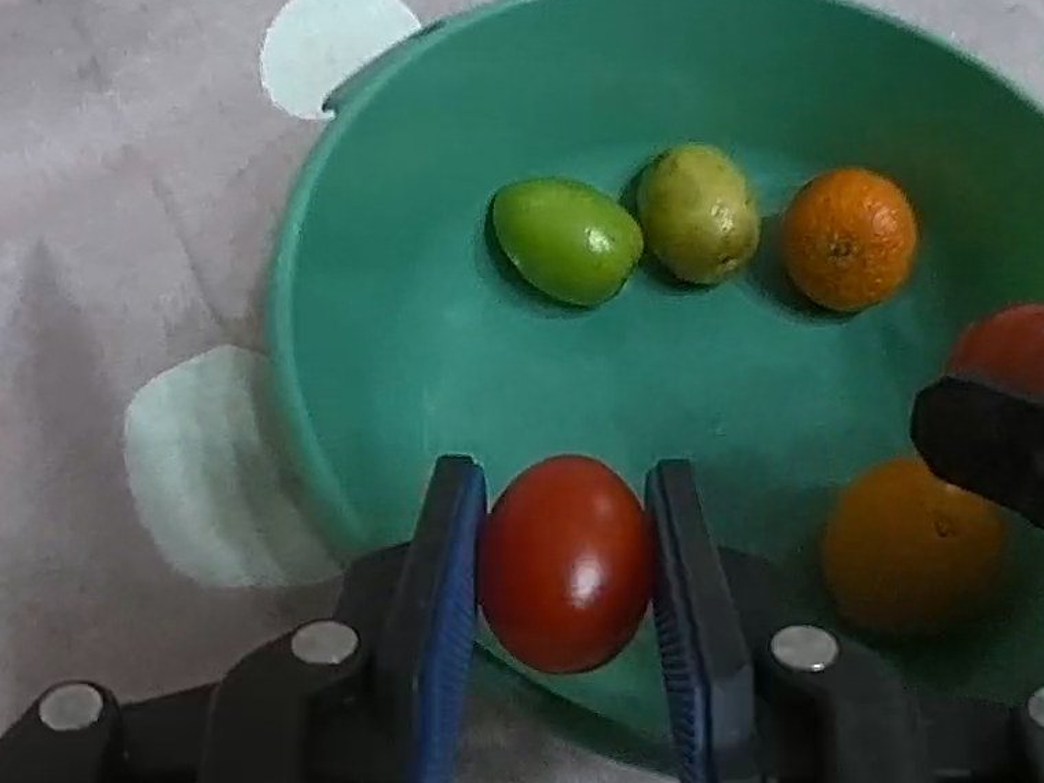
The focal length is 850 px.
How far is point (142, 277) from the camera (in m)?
0.217
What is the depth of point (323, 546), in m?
0.180
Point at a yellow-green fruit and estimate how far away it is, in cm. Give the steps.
Position in the image: (699, 213)
Endpoints: (679, 145), (716, 284)
Size in the image = √((716 − 679)² + (284 − 145)²) = 144 px
Actual size ≈ 4.3 cm
Distance from the camera = focal length × actual size / size in the image = 850 × 4.3 / 144 = 25.4 cm
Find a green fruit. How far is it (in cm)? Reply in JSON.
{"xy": [564, 240], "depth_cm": 23.3}
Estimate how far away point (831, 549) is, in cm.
18.3
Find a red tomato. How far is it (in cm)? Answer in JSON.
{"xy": [568, 564], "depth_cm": 10.1}
